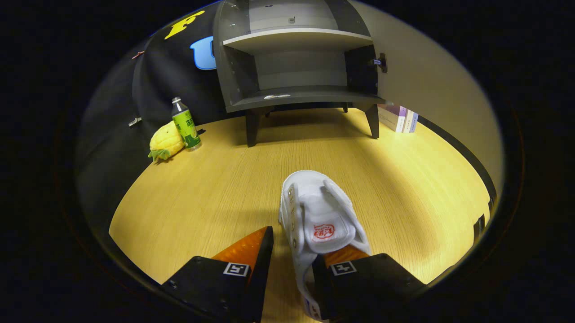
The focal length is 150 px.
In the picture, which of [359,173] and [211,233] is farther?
[359,173]

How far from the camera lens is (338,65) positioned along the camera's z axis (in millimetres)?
426

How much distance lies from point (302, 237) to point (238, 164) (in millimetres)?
249

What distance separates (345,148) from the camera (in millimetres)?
317

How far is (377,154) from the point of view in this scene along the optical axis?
28.4cm

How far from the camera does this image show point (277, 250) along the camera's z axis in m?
0.144

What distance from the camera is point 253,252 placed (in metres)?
0.090

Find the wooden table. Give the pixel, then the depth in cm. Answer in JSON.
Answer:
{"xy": [215, 188], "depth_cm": 24.6}

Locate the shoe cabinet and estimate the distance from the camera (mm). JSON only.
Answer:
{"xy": [296, 67], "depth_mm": 448}

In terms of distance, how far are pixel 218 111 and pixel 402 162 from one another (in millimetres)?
770

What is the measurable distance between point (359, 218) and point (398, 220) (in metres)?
0.065

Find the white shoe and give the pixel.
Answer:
[316, 220]

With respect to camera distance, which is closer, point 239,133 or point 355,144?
point 355,144

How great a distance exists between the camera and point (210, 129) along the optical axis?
0.556 meters

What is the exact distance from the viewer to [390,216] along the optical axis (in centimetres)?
15.7

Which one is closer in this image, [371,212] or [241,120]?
[371,212]

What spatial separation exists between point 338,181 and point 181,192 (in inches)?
12.70

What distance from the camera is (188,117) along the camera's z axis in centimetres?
34.6

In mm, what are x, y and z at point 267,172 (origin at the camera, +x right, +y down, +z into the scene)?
(-47, 20, 275)

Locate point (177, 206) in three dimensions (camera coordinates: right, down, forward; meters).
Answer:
(-0.229, 0.099, 0.207)
